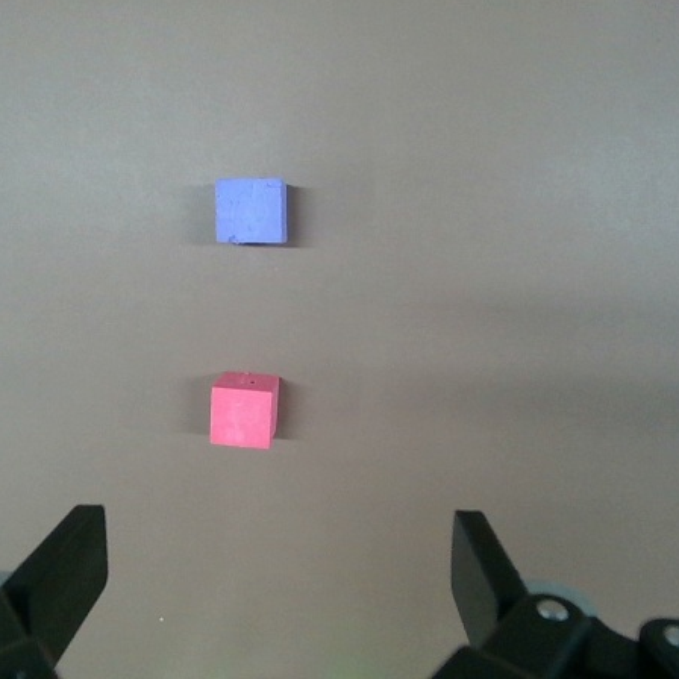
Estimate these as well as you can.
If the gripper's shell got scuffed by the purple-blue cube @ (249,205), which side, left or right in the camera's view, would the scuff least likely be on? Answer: right
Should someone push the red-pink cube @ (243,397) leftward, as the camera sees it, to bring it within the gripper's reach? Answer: no
